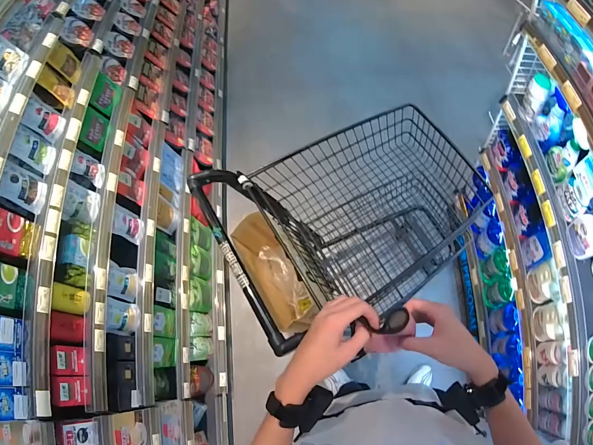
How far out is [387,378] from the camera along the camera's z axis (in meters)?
1.371

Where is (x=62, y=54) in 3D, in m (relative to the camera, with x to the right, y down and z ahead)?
(-0.731, -0.589, 0.828)

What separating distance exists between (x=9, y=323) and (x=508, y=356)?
4.976 ft

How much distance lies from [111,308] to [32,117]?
63.2 centimetres

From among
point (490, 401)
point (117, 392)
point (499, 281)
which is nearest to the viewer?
point (490, 401)

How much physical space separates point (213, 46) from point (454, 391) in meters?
2.452

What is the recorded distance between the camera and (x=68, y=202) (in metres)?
0.831

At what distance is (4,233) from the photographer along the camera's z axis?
1.898ft

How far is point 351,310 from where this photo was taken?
41.8cm

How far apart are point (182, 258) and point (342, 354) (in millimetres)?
1117

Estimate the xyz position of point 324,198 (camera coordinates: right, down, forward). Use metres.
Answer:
(0.087, -0.074, 1.043)

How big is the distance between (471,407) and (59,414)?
910 mm

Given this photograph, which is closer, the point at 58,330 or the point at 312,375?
the point at 312,375

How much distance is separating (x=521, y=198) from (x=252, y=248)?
2.833 ft

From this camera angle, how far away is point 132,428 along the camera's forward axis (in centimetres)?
85.5

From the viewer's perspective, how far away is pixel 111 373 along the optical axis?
84.3 centimetres

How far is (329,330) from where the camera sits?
0.407 meters

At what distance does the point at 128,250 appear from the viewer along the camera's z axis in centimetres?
108.3

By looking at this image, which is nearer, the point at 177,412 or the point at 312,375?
the point at 312,375

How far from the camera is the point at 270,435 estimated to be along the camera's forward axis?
1.262 feet

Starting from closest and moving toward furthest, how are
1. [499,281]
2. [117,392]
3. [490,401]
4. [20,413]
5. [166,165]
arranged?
[490,401], [20,413], [117,392], [499,281], [166,165]

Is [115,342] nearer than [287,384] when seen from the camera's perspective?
No

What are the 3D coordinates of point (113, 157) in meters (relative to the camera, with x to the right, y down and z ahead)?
(-0.611, -0.240, 1.029)
